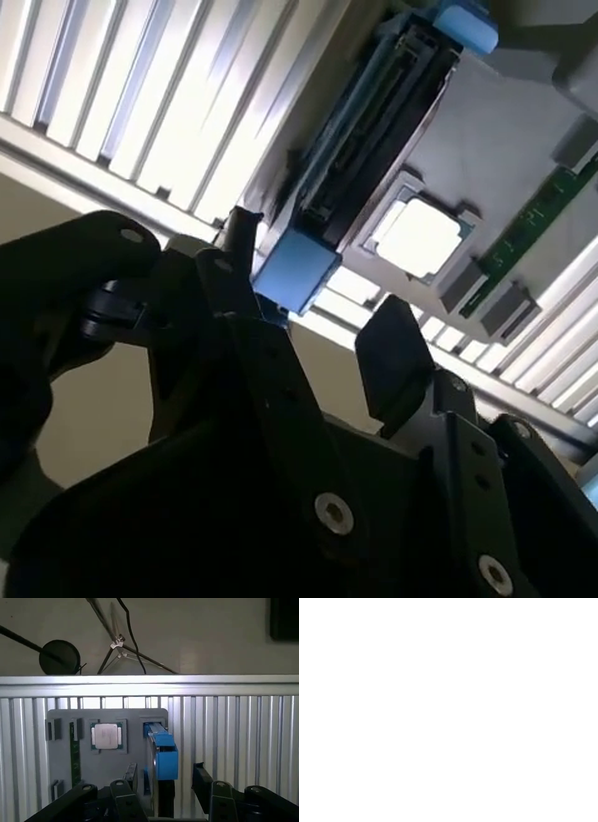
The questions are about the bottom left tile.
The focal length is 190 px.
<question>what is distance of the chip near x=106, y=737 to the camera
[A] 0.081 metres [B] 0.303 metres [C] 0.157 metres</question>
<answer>[B]</answer>
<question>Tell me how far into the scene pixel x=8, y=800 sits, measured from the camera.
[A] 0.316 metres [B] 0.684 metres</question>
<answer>[A]</answer>
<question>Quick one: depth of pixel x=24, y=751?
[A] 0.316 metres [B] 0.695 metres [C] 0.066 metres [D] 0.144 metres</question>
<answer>[A]</answer>
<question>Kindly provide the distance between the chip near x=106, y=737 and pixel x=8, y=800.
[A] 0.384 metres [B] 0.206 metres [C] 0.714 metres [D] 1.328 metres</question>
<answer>[B]</answer>
